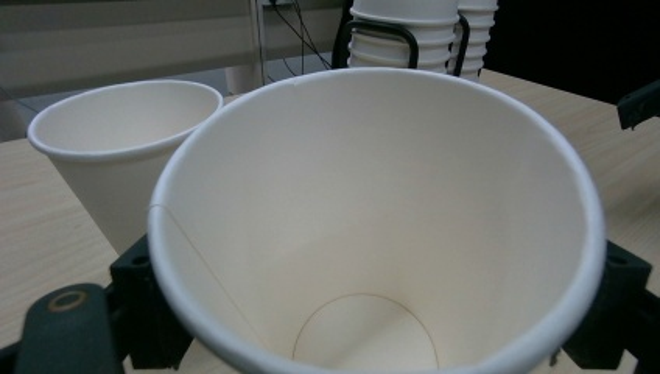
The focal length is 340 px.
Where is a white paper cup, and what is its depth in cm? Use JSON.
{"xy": [108, 134], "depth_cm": 19.3}
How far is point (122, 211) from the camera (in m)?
0.157
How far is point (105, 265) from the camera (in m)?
0.221
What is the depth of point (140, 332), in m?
0.070
